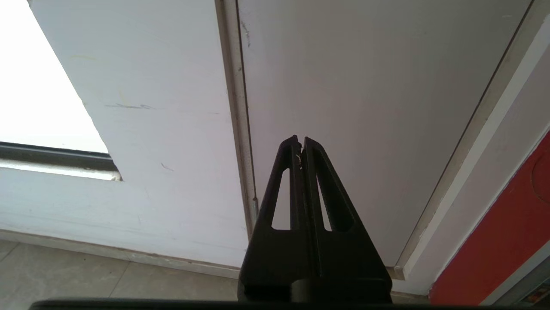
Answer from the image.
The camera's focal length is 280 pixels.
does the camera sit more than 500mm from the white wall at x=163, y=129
yes
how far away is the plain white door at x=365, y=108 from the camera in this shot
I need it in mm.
about 625mm
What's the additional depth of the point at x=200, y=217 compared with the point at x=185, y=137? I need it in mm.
about 230mm
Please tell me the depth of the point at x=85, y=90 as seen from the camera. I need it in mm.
about 691mm
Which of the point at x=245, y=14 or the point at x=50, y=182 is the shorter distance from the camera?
the point at x=245, y=14
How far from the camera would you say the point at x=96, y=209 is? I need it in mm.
about 1061mm
